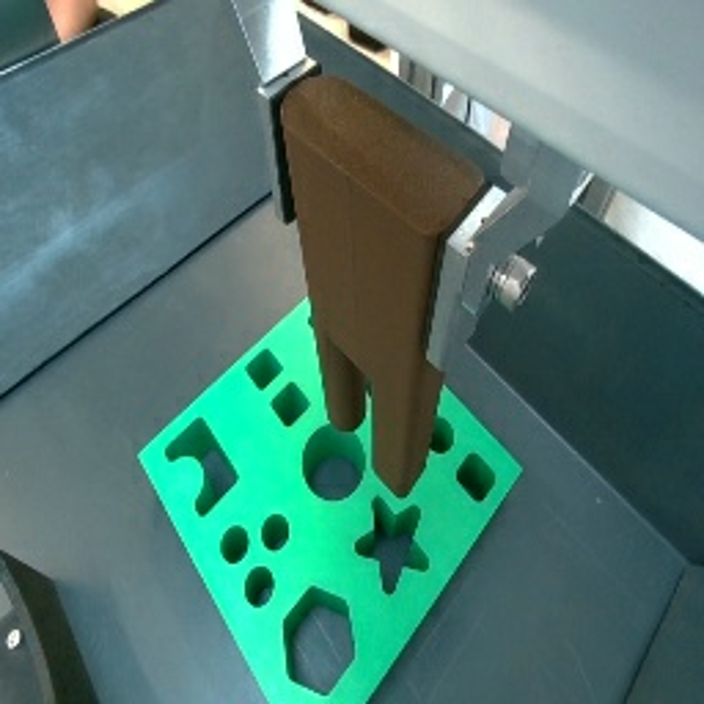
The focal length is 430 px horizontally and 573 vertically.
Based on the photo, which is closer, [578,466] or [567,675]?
[567,675]

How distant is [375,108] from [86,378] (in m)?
0.439

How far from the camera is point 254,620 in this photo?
0.304m

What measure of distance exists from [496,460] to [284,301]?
0.873ft

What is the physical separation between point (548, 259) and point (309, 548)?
0.864ft

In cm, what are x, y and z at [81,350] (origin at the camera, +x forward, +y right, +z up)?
(46.9, -29.0, 0.1)

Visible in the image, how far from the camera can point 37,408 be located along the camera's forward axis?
1.435 ft

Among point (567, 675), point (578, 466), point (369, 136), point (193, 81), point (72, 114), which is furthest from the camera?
point (193, 81)

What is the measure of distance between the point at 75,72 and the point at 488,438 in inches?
20.26

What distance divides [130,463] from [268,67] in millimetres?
363

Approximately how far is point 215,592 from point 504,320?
31.2 cm

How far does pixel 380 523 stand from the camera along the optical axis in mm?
372

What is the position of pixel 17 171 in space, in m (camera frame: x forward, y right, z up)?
(0.463, -0.355, 0.147)

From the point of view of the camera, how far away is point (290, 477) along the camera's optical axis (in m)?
0.351

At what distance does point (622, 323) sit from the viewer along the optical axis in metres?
0.332

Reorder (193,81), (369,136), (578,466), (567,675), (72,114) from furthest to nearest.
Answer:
(193,81)
(72,114)
(578,466)
(567,675)
(369,136)

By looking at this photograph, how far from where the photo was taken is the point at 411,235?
11.2 cm

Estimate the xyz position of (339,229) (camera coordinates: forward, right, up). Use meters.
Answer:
(0.137, -0.001, 0.029)

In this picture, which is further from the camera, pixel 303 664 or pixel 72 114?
pixel 72 114

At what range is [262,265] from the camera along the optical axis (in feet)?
1.715

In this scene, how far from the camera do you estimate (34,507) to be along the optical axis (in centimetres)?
39.2

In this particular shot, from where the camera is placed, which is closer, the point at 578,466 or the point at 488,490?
the point at 488,490

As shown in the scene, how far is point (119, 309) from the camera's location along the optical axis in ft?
1.622
